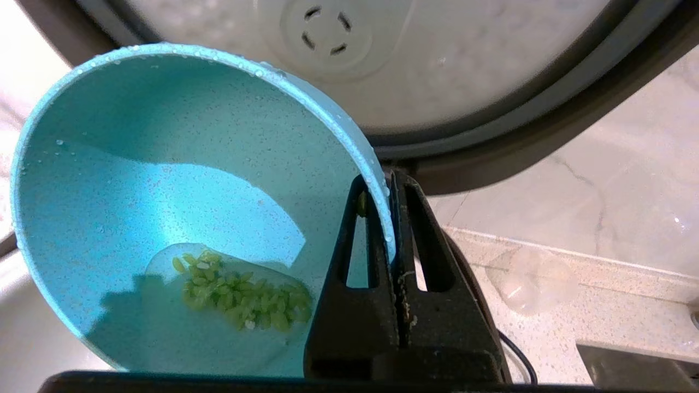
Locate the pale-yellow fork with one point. not visible
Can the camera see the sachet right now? no
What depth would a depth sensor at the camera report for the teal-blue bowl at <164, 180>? 6.5 inches
